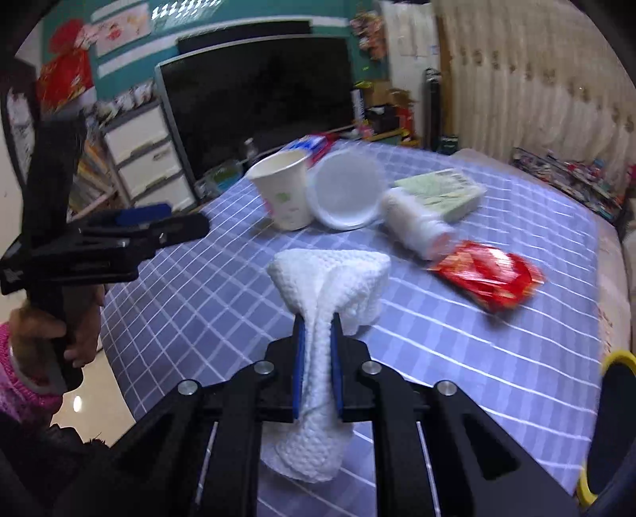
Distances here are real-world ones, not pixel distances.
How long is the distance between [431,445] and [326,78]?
1983mm

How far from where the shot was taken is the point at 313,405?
0.086 m

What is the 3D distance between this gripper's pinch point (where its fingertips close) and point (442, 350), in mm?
109

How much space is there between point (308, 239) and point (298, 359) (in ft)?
0.693

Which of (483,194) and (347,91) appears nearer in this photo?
(483,194)

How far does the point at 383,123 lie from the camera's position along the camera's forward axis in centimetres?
171.5

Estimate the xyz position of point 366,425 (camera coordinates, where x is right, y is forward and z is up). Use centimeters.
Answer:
(3.4, 13.5, -11.1)

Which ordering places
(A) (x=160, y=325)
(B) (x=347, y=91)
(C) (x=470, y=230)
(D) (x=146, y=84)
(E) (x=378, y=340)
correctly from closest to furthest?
1. (E) (x=378, y=340)
2. (A) (x=160, y=325)
3. (C) (x=470, y=230)
4. (D) (x=146, y=84)
5. (B) (x=347, y=91)

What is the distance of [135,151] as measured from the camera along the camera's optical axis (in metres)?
0.853

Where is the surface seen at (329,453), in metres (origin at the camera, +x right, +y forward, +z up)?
(0.006, 0.079, -0.080)

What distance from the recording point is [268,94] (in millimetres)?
1309

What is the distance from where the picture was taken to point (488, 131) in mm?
1801

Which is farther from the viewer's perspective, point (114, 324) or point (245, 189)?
point (245, 189)

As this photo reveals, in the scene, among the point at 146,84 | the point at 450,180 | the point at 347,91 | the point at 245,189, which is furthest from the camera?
the point at 347,91

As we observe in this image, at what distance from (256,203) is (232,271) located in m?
0.145

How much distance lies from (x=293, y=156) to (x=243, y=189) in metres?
0.176

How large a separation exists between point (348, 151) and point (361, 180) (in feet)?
0.124

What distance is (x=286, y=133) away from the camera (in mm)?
1546

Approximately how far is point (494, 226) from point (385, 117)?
186.8 cm

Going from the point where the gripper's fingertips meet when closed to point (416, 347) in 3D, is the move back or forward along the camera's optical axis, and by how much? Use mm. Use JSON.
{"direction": "forward", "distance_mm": 42}

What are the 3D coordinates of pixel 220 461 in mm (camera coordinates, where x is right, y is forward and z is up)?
(-22, 38, -46)

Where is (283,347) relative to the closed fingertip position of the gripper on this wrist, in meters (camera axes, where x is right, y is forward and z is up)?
(-0.014, -0.040, 0.003)

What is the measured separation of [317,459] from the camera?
0.076m

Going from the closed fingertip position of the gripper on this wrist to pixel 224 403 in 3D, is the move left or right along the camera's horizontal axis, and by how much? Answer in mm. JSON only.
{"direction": "left", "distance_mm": 27}

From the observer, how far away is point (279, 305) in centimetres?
22.2

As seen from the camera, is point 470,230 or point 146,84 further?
point 146,84

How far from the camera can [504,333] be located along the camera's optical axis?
0.158 meters
